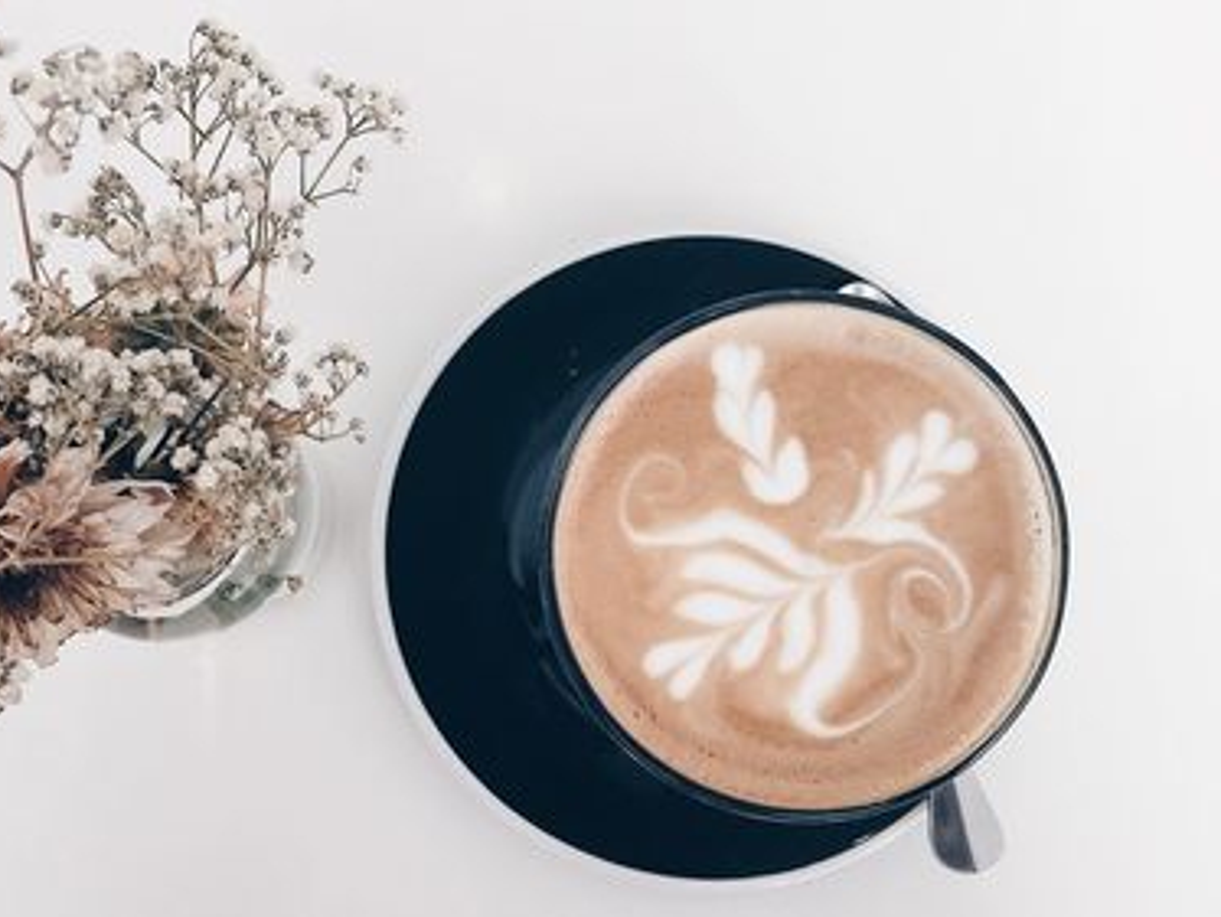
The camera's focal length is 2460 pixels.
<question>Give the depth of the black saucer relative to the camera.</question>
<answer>0.553m.</answer>
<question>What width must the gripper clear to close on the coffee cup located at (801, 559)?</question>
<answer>0.108m.</answer>
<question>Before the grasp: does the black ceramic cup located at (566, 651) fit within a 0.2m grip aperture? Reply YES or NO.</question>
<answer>YES.</answer>
